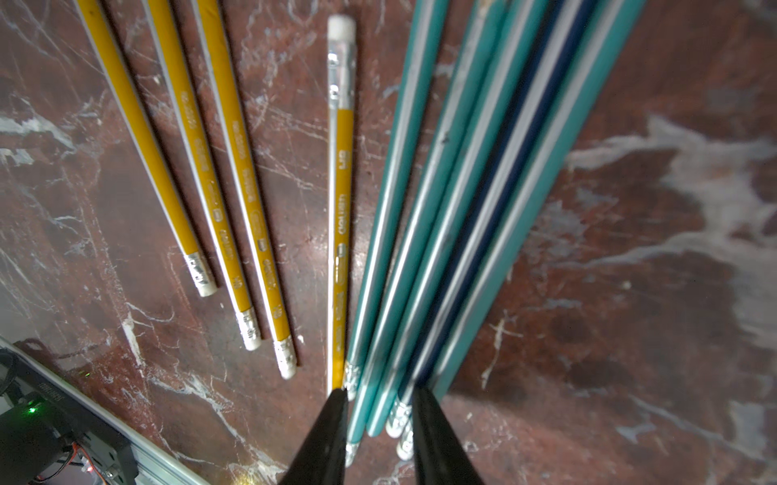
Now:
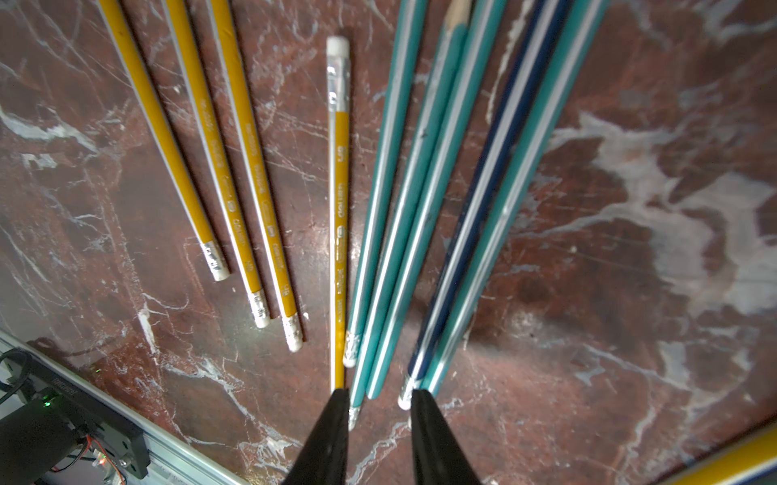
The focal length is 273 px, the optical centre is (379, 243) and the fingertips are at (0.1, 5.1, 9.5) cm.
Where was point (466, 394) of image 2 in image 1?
[482, 438]
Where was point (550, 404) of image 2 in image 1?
[583, 459]
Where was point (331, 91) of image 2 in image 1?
[333, 84]
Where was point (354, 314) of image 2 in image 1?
[355, 342]
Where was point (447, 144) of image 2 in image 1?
[475, 151]
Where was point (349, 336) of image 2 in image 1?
[348, 366]
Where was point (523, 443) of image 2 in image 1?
out of view
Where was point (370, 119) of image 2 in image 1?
[379, 119]
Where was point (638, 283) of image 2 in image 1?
[710, 330]
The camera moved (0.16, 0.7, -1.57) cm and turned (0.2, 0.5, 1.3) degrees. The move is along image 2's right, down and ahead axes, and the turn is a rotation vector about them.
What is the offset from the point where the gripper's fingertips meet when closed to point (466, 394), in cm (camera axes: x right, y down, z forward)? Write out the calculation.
In image 1: (482, 438)
Lens distortion: small
Without the rotation = (482, 438) rotated by (-0.2, -0.5, -1.3) degrees = (484, 436)
Disparity in y = 436 − 394 = 42 px
Pixels from centre = 436 − 243 = 193 px
Depth = (focal length × move down − pixels from centre × move ahead) ÷ disparity = (273 × 0.7 − 193 × (-1.57)) ÷ 42 = (191.1 − (-303.01)) ÷ 42 = 494.11 ÷ 42 = 11.8 cm
Right of the camera ≈ 3.7 cm
Down from the camera ≈ 6.1 cm
From the fingertips = (right, down, depth) − fingertips = (3.7, 6.1, 11.8) − (0.1, 5.1, 9.5) = (3.6, 1.0, 2.3) cm
Would closing now pinch that exact spot? no
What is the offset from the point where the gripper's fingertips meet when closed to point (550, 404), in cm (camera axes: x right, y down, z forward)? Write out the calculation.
In image 1: (583, 459)
Lens distortion: small
Without the rotation = (583, 459) rotated by (-0.2, -0.5, -1.3) degrees = (585, 454)
Disparity in y = 454 − 404 = 50 px
Pixels from centre = 454 − 243 = 211 px
Depth = (focal length × move down − pixels from centre × move ahead) ÷ disparity = (273 × 0.7 − 211 × (-1.57)) ÷ 50 = (191.1 − (-331.27)) ÷ 50 = 522.37 ÷ 50 = 10.4 cm
Right of the camera ≈ 6.5 cm
Down from the camera ≈ 5.7 cm
From the fingertips = (right, down, depth) − fingertips = (6.5, 5.7, 10.4) − (0.1, 5.1, 9.5) = (6.4, 0.6, 0.9) cm
Would closing now pinch that exact spot? no
